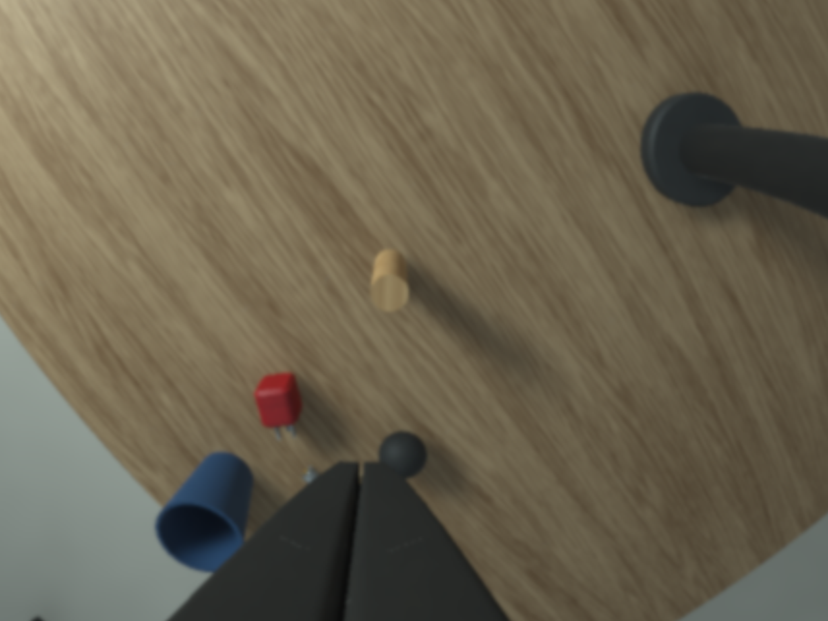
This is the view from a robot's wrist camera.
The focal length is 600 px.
Give the lateral move that would center the gripper on the plug. A rough figure will do. 8 cm to the left.
What lateral offset separates the spot at pixel x=436, y=89 from the gripper's fingertips? A rough figure will do. 4 cm to the right.
To get the tool pointing straight at the cup, which way do I go and by how much? A rough figure will do. 16 cm to the left, 22 cm down.
Looking at this frame, how far are the fingertips from the cylinder? A rough figure will do. 22 cm.
Depth estimate for the ball, please. A rough figure will do. 45 cm.
how far forward along the approach axis is the cup relative to the finger tips
A rough figure will do. 25 cm.
Tell me the horizontal and vertical moves to align the end effector with the spot at pixel x=8, y=202. A rough figure will do. 32 cm to the left, 5 cm up.
